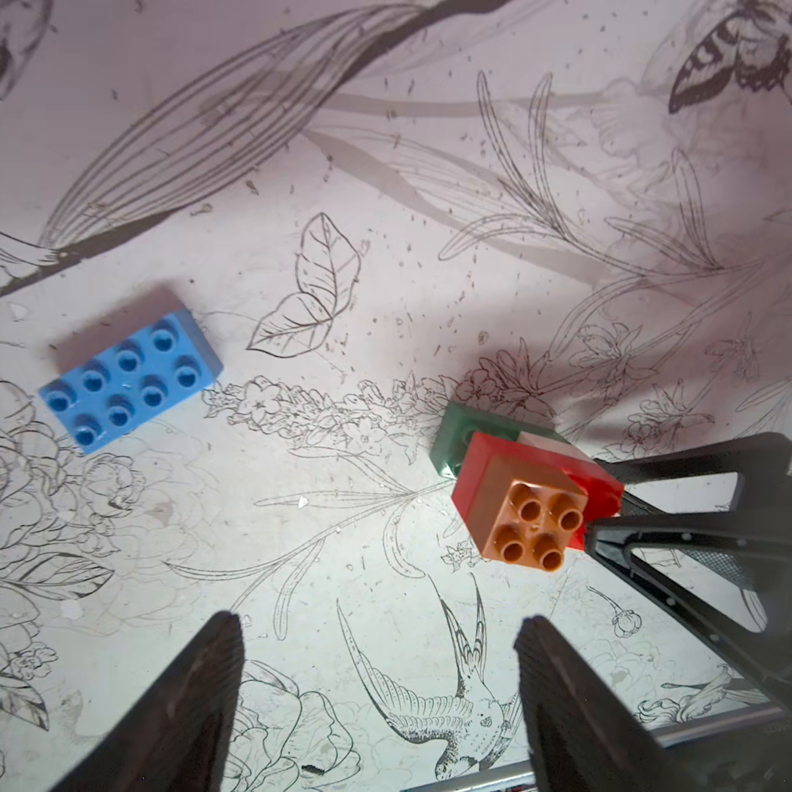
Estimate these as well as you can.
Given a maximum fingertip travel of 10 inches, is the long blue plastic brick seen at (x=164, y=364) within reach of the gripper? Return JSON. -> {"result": true}
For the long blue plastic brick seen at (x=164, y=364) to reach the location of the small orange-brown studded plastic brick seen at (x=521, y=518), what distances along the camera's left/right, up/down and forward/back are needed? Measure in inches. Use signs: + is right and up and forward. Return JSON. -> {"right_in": 5.4, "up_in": -2.0, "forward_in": -1.1}
